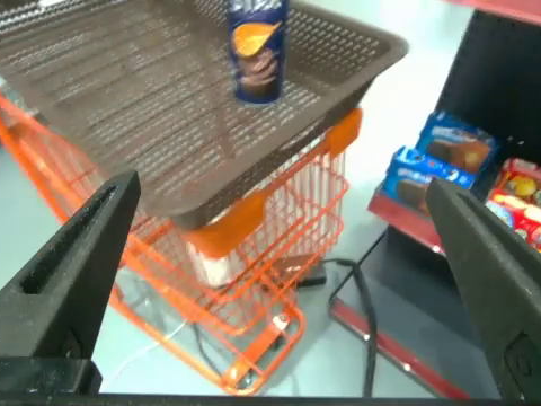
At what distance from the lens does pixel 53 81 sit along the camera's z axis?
0.49 m

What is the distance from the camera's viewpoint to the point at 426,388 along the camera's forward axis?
920 millimetres

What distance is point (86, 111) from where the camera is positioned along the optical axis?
0.47 meters

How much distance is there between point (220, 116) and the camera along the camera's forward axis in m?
0.47

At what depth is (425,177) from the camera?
26.03 inches

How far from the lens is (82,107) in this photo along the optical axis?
18.44 inches
